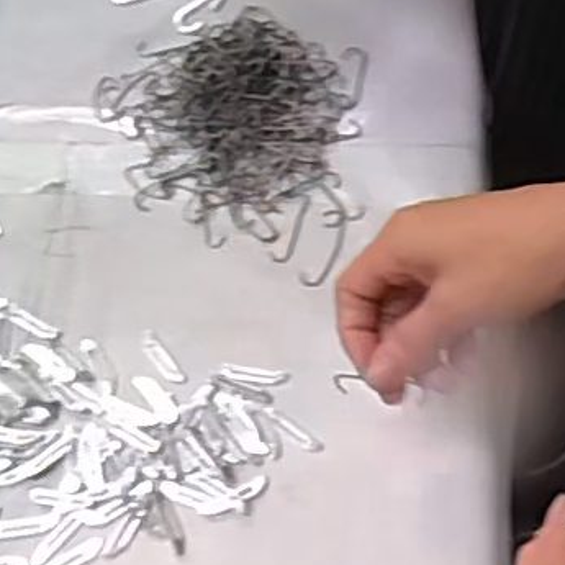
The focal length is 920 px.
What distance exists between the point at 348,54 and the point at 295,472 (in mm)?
255

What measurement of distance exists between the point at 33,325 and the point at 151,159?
116 mm

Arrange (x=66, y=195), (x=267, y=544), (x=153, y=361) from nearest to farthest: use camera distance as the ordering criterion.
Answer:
(x=267, y=544) < (x=153, y=361) < (x=66, y=195)

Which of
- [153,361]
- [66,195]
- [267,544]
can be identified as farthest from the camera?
[66,195]

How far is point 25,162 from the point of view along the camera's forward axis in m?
0.56

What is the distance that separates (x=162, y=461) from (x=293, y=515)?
7.1cm

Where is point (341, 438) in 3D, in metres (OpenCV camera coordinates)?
(0.030, 0.078, 0.466)

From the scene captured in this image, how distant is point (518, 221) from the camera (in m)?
0.34

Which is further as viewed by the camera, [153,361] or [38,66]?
[38,66]

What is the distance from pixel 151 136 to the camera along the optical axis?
55.3cm

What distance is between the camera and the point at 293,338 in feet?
1.61

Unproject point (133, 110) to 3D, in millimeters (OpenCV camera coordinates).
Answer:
(-89, -104, 564)

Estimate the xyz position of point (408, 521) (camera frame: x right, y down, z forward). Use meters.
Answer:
(0.062, 0.116, 0.452)

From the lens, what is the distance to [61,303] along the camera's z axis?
0.52 metres

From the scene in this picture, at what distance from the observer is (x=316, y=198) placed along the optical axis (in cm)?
52.3

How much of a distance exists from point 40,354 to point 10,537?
9.3 centimetres

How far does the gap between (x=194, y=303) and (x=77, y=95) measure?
163 mm

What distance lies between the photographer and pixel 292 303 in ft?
1.64

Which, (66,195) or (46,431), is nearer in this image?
(46,431)

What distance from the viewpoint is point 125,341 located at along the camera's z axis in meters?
0.50

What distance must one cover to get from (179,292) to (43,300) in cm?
7.4

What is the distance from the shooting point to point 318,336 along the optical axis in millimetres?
487

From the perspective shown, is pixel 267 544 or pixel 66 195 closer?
pixel 267 544
